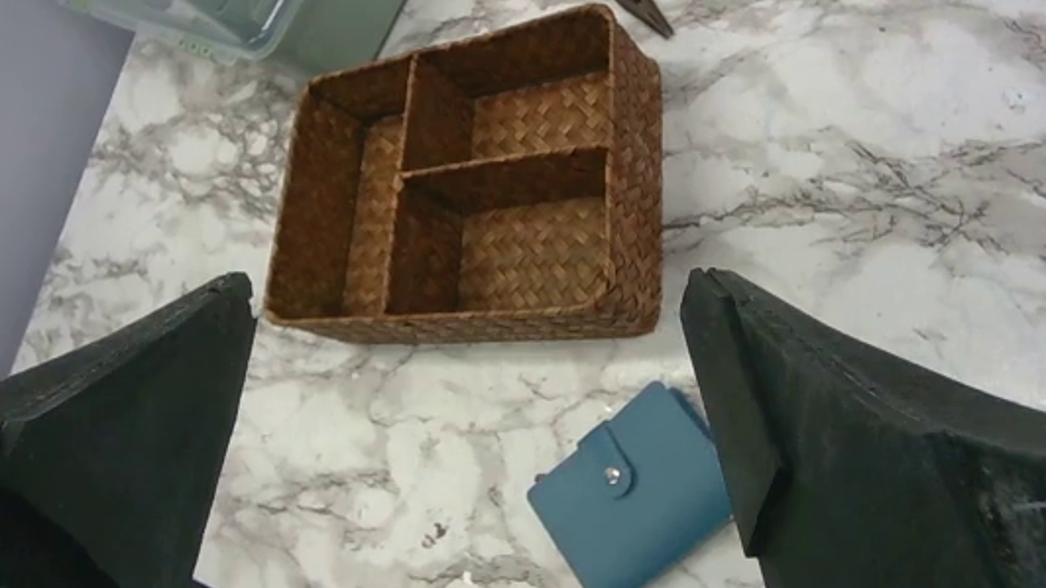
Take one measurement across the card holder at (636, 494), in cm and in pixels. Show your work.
Real span ≈ 7.8 cm
Opposite edges: (588, 435), (684, 555)
Apparent span = √((684 - 588)² + (555 - 435)²) = 154 px
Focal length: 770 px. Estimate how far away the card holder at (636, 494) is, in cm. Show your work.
Distance = focal length · real span / apparent span = 770 · 7.8 / 154 = 39.0 cm
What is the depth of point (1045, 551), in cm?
5.5
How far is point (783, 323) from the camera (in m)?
0.111
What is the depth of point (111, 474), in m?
0.097
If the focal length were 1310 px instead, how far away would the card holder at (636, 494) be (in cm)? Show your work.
Distance = focal length · real span / apparent span = 1310 · 7.8 / 154 = 66.4 cm
